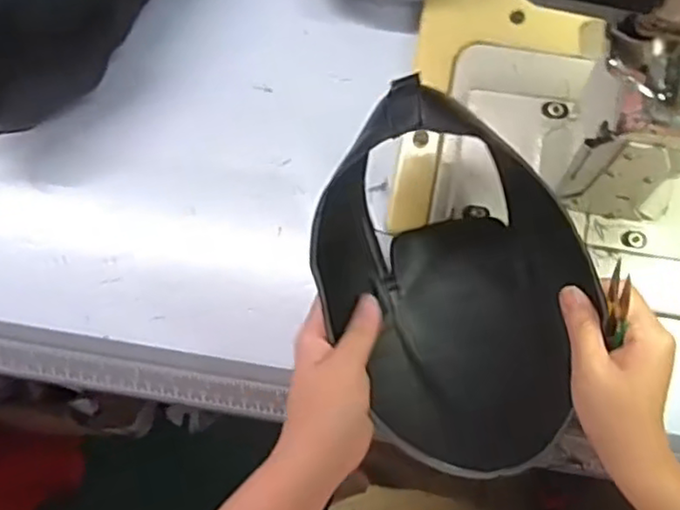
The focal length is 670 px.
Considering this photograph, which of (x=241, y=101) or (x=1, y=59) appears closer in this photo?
(x=1, y=59)

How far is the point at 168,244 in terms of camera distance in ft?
1.732

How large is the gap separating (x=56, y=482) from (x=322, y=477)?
0.925m

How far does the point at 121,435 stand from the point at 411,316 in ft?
3.056

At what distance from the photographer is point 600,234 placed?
0.447 m

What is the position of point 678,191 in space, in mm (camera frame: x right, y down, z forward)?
(239, -45, 442)

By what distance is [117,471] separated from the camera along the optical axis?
1.259 meters

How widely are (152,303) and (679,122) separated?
37.4 centimetres

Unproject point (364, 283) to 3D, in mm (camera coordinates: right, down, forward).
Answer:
(20, 20, 441)

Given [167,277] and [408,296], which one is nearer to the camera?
[408,296]

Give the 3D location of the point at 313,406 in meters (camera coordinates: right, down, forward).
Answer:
(-0.013, 0.090, 0.400)

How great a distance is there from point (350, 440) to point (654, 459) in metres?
0.180

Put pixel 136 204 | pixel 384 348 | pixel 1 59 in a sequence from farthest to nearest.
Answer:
pixel 136 204 > pixel 1 59 > pixel 384 348

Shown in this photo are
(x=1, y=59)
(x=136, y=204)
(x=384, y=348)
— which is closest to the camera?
(x=384, y=348)

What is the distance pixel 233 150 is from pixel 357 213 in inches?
5.96

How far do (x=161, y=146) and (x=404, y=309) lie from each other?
24.1 centimetres

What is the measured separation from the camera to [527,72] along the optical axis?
1.576 feet

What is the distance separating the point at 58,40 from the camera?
1.645 ft

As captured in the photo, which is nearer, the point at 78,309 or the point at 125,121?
the point at 78,309

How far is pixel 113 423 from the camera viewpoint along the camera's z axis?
1.199 meters

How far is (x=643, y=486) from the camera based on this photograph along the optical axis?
0.357 meters

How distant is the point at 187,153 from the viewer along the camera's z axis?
0.554 meters

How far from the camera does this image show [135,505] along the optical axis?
127.8 centimetres
